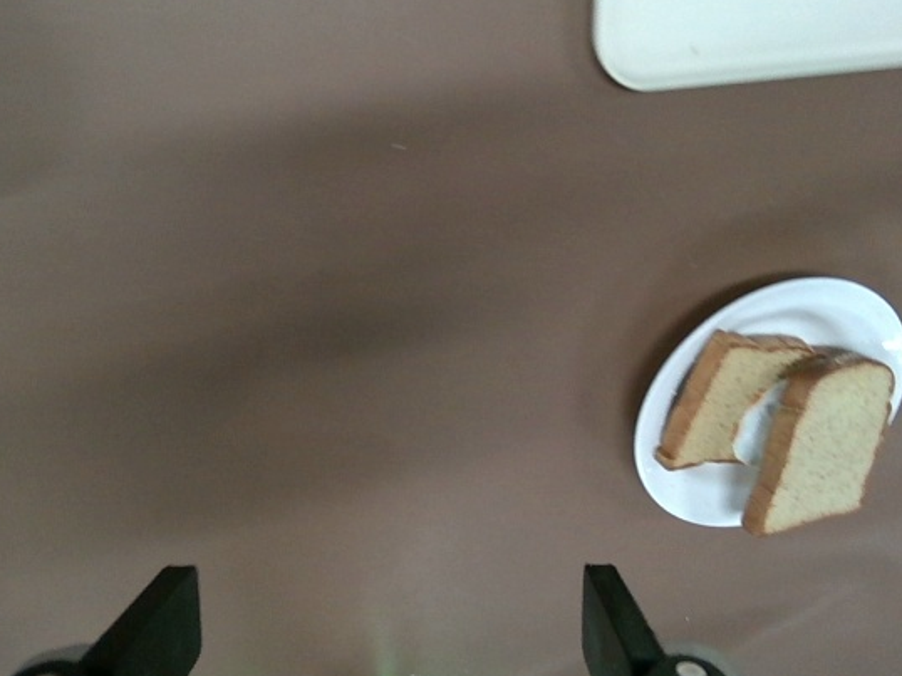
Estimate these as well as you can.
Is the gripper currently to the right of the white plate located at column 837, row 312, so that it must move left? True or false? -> false
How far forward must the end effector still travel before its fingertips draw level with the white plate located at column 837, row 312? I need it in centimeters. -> approx. 30.8 cm
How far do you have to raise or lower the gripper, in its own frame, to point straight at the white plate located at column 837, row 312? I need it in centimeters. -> up by 5.0 cm
